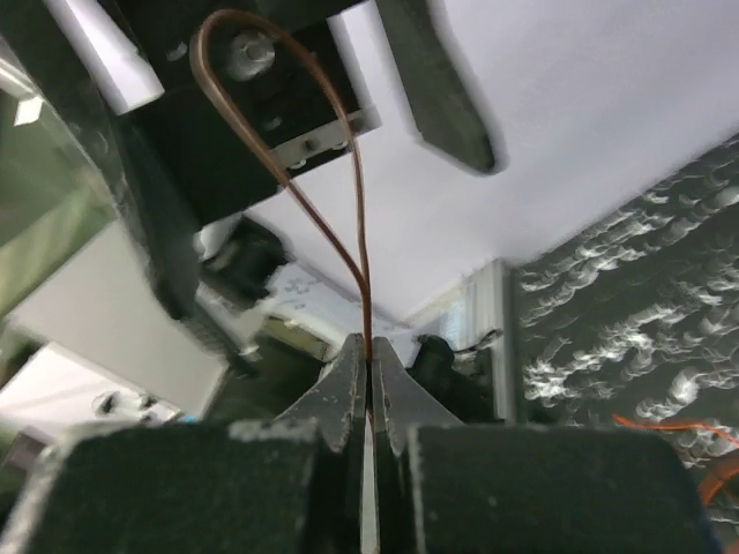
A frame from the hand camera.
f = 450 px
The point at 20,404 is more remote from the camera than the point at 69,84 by 221.8 centimeters.
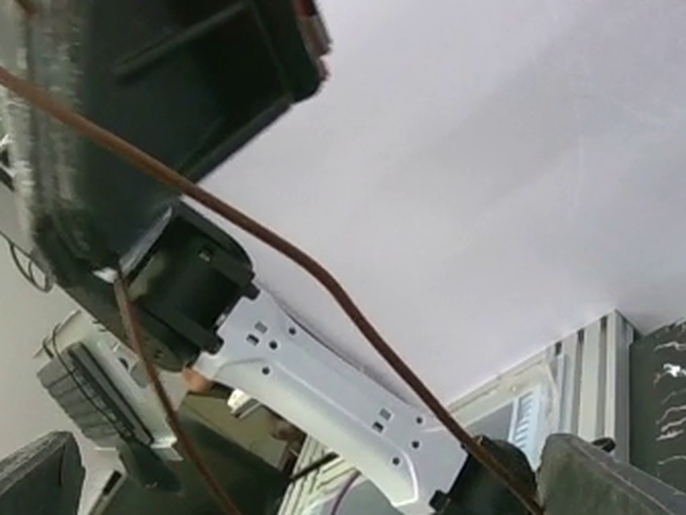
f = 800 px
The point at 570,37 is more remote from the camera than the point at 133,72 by 54.2 centimeters.
